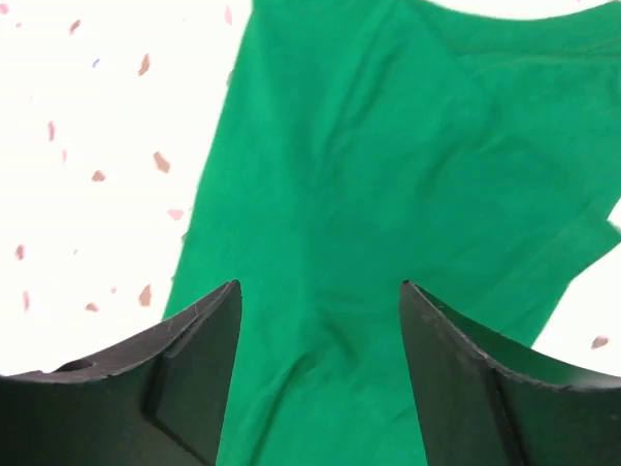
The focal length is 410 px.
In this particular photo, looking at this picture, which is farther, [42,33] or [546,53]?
[42,33]

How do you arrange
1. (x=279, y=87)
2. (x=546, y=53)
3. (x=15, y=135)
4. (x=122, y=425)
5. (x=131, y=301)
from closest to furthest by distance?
(x=122, y=425), (x=546, y=53), (x=279, y=87), (x=131, y=301), (x=15, y=135)

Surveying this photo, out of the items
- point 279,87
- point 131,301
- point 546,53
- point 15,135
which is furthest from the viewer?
point 15,135

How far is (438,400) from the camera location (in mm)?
99

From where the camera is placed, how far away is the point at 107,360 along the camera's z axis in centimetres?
7.7

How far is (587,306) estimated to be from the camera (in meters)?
0.207

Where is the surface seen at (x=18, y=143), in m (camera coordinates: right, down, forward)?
(-0.246, -0.075, 0.347)

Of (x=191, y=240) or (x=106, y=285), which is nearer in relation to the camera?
(x=191, y=240)

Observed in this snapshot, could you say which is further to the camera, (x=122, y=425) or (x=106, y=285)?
(x=106, y=285)

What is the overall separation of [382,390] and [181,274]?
16.2 cm

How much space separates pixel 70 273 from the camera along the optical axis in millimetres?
340

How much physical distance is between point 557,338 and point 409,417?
9.8 cm

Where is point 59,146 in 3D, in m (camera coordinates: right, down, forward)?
(-0.202, -0.069, 0.331)

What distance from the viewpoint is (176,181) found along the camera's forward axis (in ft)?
0.961

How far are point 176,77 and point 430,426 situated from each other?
0.270 meters

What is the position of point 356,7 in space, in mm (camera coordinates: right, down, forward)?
(26, -129, 233)

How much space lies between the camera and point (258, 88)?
0.841 ft

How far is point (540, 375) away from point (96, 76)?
1.138 ft

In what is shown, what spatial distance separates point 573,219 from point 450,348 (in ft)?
0.520

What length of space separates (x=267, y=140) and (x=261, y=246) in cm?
6.9

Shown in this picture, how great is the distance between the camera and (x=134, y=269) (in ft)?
1.031

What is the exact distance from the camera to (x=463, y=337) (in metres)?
0.089

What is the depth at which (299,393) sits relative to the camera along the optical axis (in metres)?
0.269
